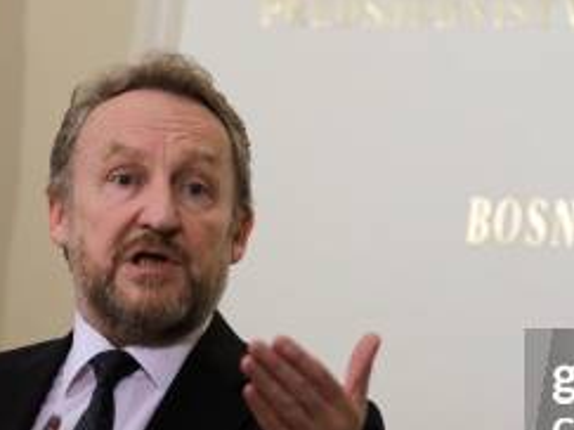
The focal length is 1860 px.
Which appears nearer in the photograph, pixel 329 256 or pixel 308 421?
pixel 308 421

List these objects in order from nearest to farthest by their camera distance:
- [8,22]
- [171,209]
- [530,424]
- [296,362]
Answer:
[296,362] < [171,209] < [530,424] < [8,22]

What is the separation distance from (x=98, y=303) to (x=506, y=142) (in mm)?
2350

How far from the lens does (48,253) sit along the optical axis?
562 cm

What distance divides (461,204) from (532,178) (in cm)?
21

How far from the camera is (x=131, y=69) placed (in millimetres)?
3042

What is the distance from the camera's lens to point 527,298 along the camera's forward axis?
493 centimetres

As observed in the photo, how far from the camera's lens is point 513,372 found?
4896mm

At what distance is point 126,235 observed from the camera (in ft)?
9.49

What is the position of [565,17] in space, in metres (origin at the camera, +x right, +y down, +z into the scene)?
(0.76, -0.54, 5.08)

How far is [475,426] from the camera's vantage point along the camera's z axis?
16.1 feet

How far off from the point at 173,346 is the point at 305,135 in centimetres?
246

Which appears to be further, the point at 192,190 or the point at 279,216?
the point at 279,216

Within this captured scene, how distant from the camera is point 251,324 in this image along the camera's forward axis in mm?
5228

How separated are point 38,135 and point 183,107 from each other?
276 cm

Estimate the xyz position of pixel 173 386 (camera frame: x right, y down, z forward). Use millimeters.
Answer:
(-172, 260, 2832)

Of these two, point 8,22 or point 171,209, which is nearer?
point 171,209

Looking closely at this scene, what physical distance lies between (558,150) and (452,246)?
1.28 ft

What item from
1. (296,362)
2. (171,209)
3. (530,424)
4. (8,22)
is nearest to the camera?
(296,362)

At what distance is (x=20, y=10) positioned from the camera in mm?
5777

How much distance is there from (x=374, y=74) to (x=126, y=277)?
250cm

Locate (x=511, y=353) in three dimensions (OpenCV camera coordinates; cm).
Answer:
(60, 37, 491)

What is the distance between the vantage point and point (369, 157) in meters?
5.21
